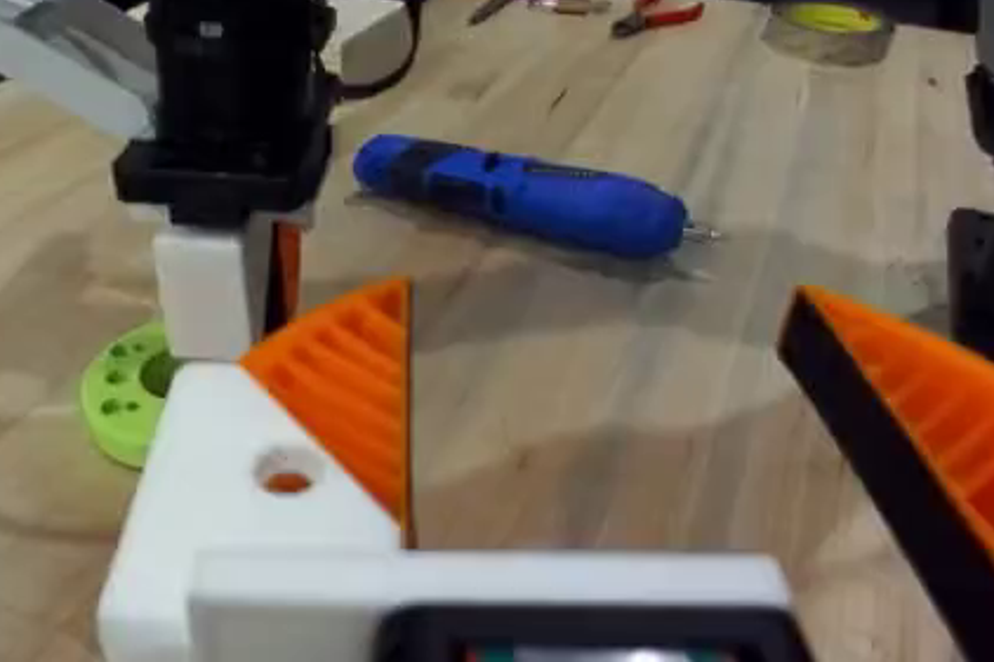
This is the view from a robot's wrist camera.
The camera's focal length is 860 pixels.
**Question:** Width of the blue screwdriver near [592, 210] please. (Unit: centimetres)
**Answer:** 4.3 centimetres

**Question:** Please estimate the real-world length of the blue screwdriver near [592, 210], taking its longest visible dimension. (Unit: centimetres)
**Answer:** 22.8 centimetres

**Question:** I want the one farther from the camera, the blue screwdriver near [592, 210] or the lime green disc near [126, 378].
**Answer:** The blue screwdriver

